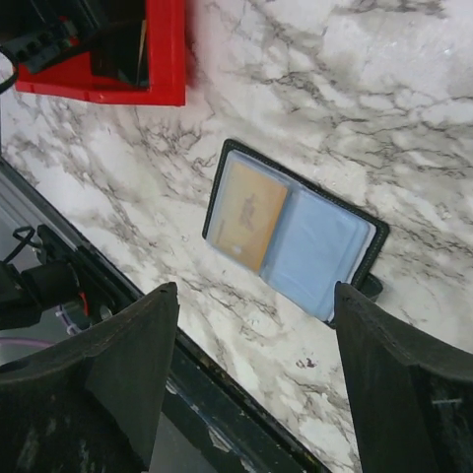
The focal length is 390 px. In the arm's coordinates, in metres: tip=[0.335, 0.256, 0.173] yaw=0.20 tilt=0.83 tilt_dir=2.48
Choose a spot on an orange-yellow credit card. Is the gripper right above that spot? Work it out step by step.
Orange-yellow credit card: at (252, 197)
Where the gripper would land: (392, 214)
Gap right in the picture: about -0.113 m
Gap up in the picture: about 0.005 m
Picture right, in the arm's axes = (cos(yaw), sin(yaw)) = (cos(0.20), sin(0.20)) = (0.980, 0.199)
Picture up, in the arm's axes = (-sin(yaw), cos(yaw)) = (-0.199, 0.980)
Move = gap right * picture right + gap up * picture up = -0.113 * (0.980, 0.199) + 0.005 * (-0.199, 0.980) = (-0.112, -0.018) m
New position = tip + move = (0.335, 0.256) + (-0.112, -0.018) = (0.223, 0.238) m
Length of the move = sqrt((-0.112)^2 + (-0.018)^2) = 0.113 m
Lined up (within 0.02 m)? 0.113 >= 0.02, so no
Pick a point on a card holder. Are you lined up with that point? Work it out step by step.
Card holder: at (294, 234)
Where the gripper would land: (392, 214)
Gap right in the picture: about -0.076 m
Gap up in the picture: about -0.022 m
Picture right, in the arm's axes = (cos(yaw), sin(yaw)) = (cos(0.20), sin(0.20)) = (0.980, 0.199)
Picture up, in the arm's axes = (-sin(yaw), cos(yaw)) = (-0.199, 0.980)
Move = gap right * picture right + gap up * picture up = -0.076 * (0.980, 0.199) + (-0.022) * (-0.199, 0.980) = (-0.070, -0.037) m
New position = tip + move = (0.335, 0.256) + (-0.070, -0.037) = (0.265, 0.219) m
Length of the move = sqrt((-0.070)^2 + (-0.037)^2) = 0.079 m
Lined up (within 0.02 m)? 0.079 >= 0.02, so no
